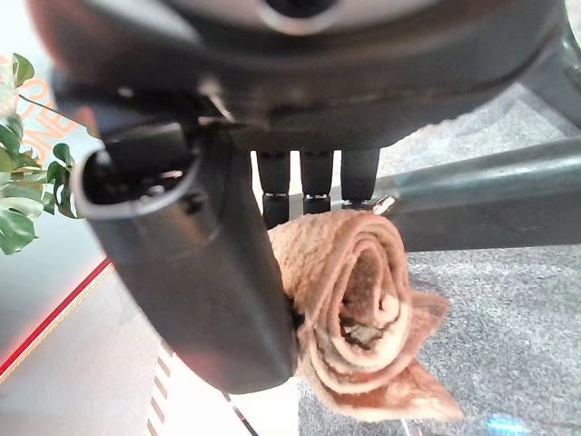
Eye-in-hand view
- point <346, 227> depth from viewpoint: 9.3 cm.
- point <453, 257> distance to camera: 49.5 cm.
- camera range to point <180, 159>: 5.8 cm.
- Euclidean point <285, 175>–point <180, 159>: 7.5 cm.
- viewer distance to point <474, 422>: 37.3 cm.
